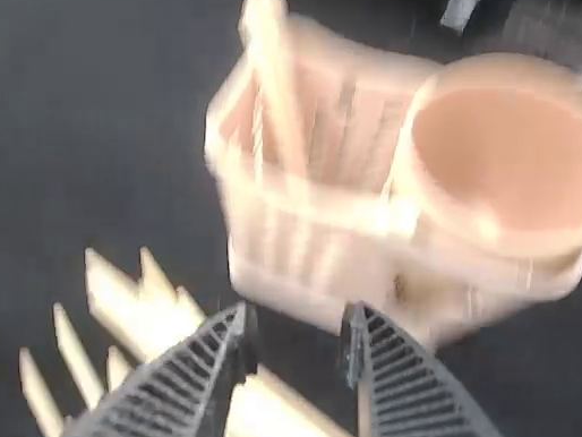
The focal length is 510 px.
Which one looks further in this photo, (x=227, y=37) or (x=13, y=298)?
(x=227, y=37)

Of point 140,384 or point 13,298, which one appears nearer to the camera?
point 140,384

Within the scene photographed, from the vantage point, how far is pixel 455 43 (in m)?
0.419

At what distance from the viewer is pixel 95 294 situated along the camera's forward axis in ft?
1.036

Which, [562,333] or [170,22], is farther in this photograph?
[170,22]

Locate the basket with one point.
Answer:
[300, 214]

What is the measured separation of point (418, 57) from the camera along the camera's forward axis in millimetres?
412

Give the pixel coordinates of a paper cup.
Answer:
(514, 169)

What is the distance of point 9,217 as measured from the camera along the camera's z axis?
0.331 metres

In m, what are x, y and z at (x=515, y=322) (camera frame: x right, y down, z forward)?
(0.144, 0.067, 0.329)

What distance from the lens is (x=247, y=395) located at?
0.301 meters

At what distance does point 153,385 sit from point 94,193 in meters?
0.269

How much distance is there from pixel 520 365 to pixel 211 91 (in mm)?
279

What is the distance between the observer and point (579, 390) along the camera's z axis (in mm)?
316

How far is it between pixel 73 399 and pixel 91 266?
0.078 m

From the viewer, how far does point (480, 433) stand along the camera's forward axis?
85 millimetres

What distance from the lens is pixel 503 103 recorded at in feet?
0.761

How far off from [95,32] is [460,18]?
29.0 centimetres

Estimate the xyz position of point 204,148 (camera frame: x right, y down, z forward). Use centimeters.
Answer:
(-6.0, -4.9, 36.0)
